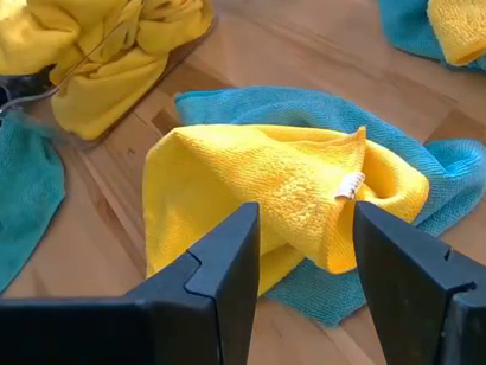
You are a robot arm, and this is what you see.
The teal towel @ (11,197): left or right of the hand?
Left.

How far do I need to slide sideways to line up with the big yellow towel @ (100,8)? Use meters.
0.181 m left.

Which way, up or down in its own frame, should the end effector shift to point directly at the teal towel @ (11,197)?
Down.

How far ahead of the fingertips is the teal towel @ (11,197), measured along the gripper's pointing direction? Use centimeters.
Approx. 28.6 cm.

